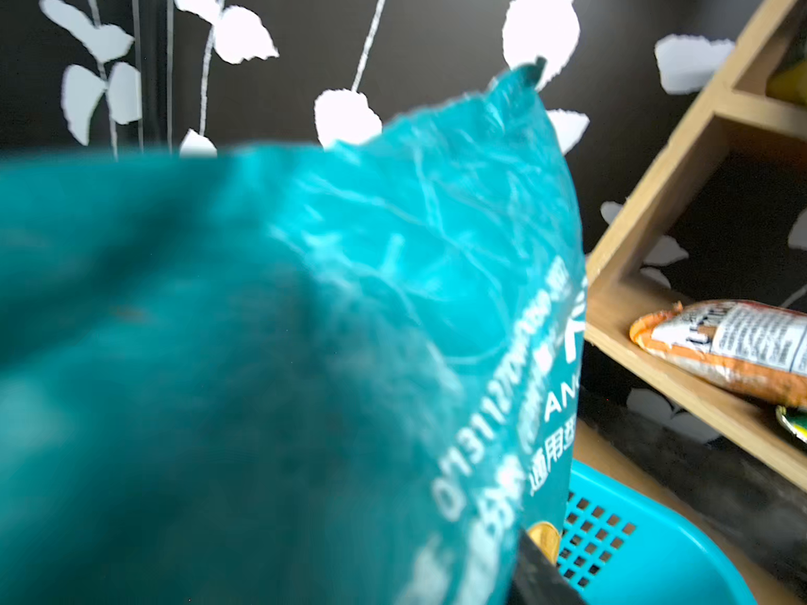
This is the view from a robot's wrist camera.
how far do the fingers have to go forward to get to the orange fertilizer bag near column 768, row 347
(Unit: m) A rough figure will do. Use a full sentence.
Measured along the approach axis, the fingertips are short of the orange fertilizer bag near column 768, row 347 by 0.12 metres.
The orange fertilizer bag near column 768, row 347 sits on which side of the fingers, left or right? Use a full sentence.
The orange fertilizer bag near column 768, row 347 is positioned to the gripper's right.
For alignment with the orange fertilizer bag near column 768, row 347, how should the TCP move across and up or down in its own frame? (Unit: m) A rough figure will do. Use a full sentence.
The alignment correction needed for the orange fertilizer bag near column 768, row 347 in the gripper frame is 0.25 metres right and 0.03 metres down.
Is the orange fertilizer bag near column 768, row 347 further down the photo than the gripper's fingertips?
No.
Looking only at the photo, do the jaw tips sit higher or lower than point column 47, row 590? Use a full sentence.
In the photo, the jaw tips appear higher than point column 47, row 590.
